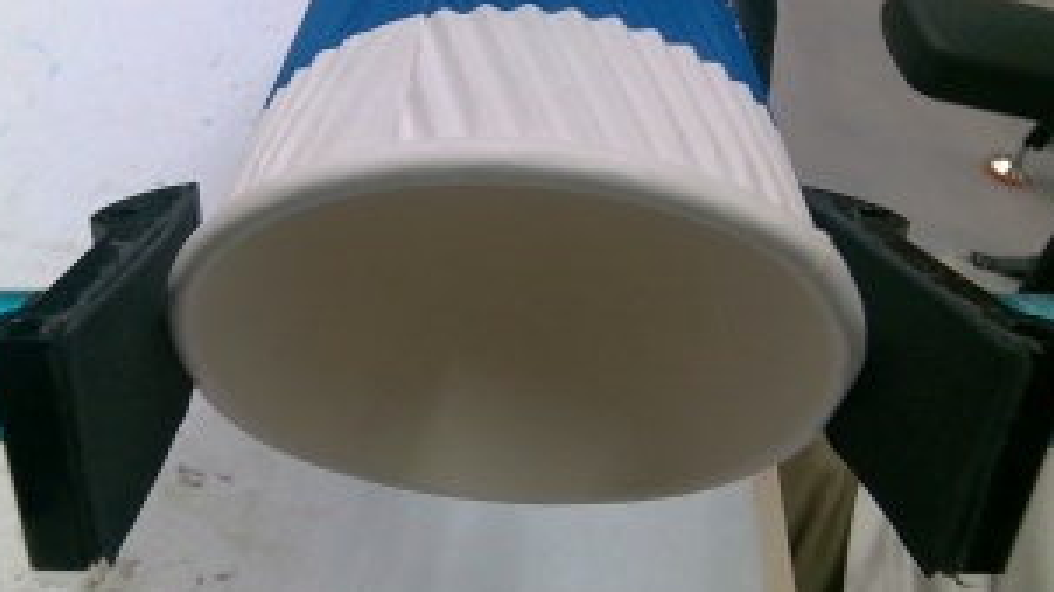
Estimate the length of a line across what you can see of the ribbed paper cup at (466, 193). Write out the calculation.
Physical size ≈ 6.9 cm
Edges: (174, 318), (750, 73)
Size in the image = sqrt((750 - 174)^2 + (318 - 73)^2) = 626 px
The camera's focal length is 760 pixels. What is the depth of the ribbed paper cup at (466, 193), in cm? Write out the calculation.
Depth = focal length * physical size / size in the image = 760 * 6.9 / 626 = 8.4 cm
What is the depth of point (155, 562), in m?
0.199
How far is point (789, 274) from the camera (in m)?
0.071
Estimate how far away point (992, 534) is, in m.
0.072
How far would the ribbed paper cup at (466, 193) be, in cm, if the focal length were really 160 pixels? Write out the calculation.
Depth = focal length * physical size / size in the image = 160 * 6.9 / 626 = 1.8 cm
